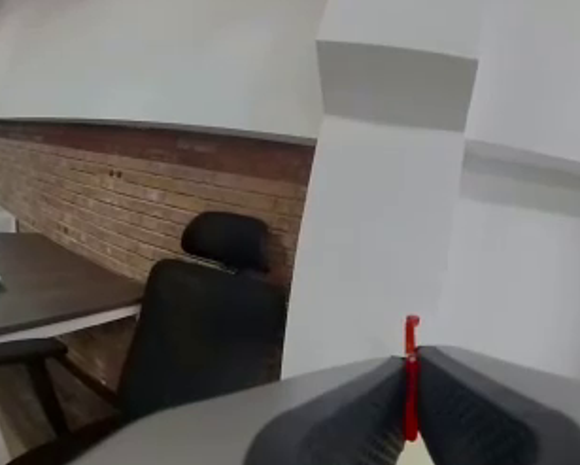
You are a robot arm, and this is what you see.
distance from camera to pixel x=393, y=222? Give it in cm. Roughly 66.1 centimeters
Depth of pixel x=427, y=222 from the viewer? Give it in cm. Roughly 62.8 centimeters
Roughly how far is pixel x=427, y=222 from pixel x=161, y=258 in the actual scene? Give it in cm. Roughly 102.2 centimeters
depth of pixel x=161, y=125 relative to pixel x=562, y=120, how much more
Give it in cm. Roughly 58.8 centimeters
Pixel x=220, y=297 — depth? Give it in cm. Roughly 89.8 centimeters
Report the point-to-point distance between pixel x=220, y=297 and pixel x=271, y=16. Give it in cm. Roughly 95.2 centimeters
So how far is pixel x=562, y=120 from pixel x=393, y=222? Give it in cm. Roughly 56.7 centimeters
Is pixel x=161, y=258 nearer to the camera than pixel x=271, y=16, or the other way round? Pixel x=271, y=16
